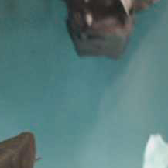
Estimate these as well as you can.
The distance between the camera and the small white scrap at pixel (157, 156) comes out to 0.207 m.
The range from the camera to the spot at (139, 139) is 0.209 m.
The spot at (5, 12) has a depth from the camera of 0.225 m.
Along the camera's viewing axis, the spot at (20, 21) is 0.224 m out.
The distance between the camera and the spot at (92, 144) comes out to 0.210 m.
The small white scrap at pixel (157, 156) lies at a distance from the spot at (139, 139) of about 0.011 m.
The spot at (143, 71) is at a depth of 0.215 m.
Relative to the camera, the spot at (24, 8) sits at a depth of 0.225 m.
